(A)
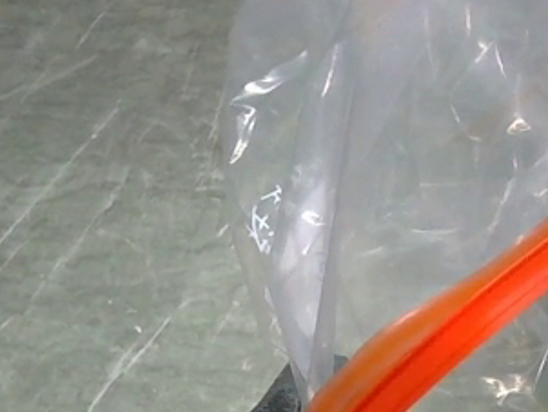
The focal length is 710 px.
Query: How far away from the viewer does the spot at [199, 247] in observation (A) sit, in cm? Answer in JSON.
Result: {"estimate_cm": 38.4}
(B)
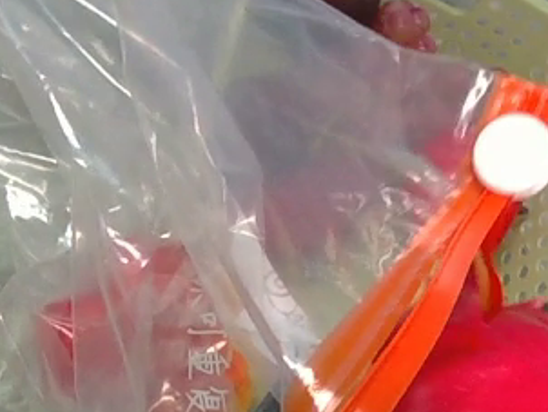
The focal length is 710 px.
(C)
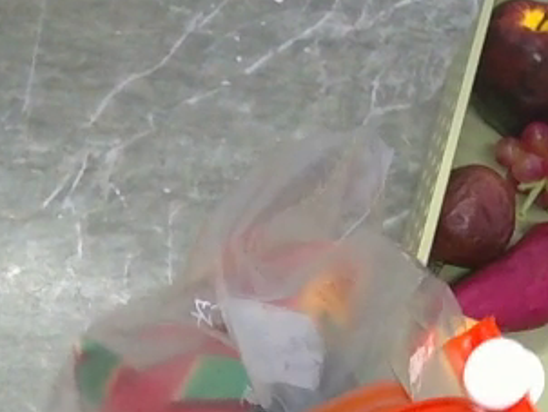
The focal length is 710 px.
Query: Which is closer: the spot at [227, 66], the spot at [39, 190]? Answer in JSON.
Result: {"estimate": "spot at [39, 190]"}
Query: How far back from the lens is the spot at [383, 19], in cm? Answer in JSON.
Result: {"estimate_cm": 50.5}
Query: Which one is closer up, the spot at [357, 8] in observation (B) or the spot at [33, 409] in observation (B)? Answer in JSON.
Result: {"estimate": "spot at [33, 409] in observation (B)"}
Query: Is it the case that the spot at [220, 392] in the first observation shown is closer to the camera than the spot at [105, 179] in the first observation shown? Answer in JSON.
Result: {"estimate": true}
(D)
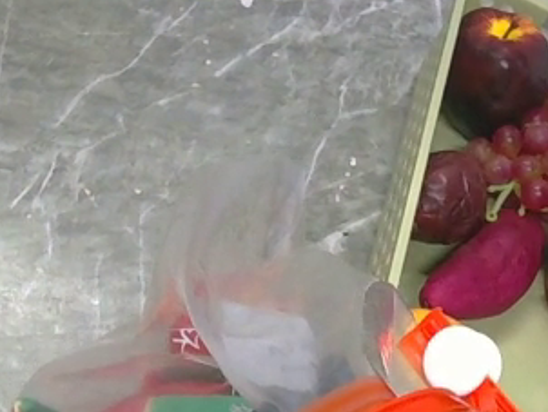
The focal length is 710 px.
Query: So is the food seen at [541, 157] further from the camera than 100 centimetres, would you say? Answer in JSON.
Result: {"estimate": false}
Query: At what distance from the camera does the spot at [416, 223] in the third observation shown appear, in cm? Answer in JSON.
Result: {"estimate_cm": 39.0}
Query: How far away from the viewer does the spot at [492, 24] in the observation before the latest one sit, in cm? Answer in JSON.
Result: {"estimate_cm": 42.4}
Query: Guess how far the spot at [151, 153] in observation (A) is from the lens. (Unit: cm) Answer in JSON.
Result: {"estimate_cm": 41.2}
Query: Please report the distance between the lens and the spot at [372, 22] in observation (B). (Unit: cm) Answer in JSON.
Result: {"estimate_cm": 40.8}
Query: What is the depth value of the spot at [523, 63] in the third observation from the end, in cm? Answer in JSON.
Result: {"estimate_cm": 47.7}
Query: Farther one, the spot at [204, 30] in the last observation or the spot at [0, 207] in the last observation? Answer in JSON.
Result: {"estimate": "spot at [204, 30] in the last observation"}
